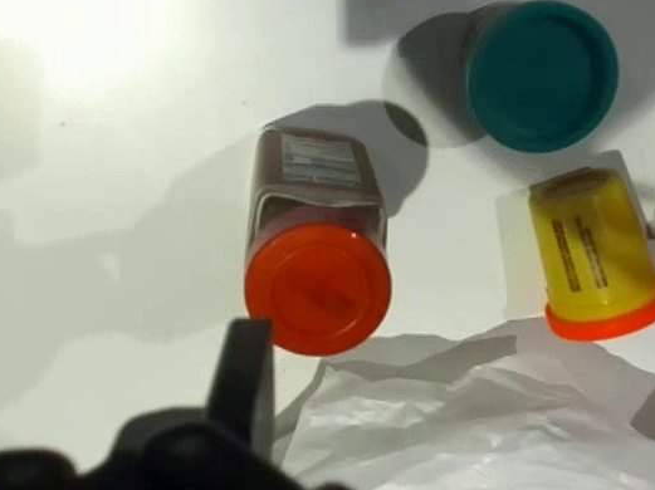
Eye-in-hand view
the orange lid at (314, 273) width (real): 42 mm.
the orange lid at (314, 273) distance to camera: 267 mm.
